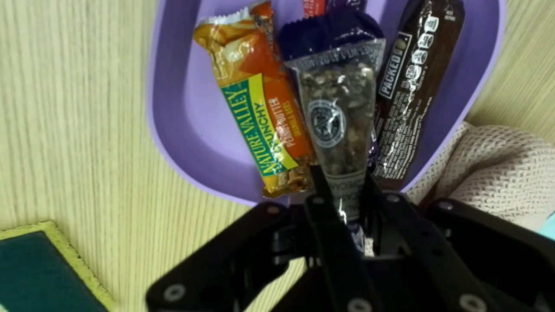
**Question:** Where along the depth axis is the point at <63, 108>, counting from the camera? A rough figure will do. Reply in plain English.
**Answer:** The distance from the camera to the point at <63, 108> is 200 millimetres.

**Question:** What's the depth of the point at <276, 205> in this frame? A rough figure will do. Reply in plain English.
**Answer:** In camera coordinates, the point at <276, 205> has a depth of 125 millimetres.

**Question:** Kindly provide the distance between the point at <63, 108> and the point at <192, 210>. A rough figure will do. Reply in plain English.
**Answer:** The Euclidean distance from the point at <63, 108> to the point at <192, 210> measures 112 millimetres.

**Question:** In the actual world, the point at <473, 158> is how far from the point at <276, 205>? A rough figure will do. Reply in plain English.
**Answer:** Taking depth into account, the point at <473, 158> and the point at <276, 205> are 163 millimetres apart.

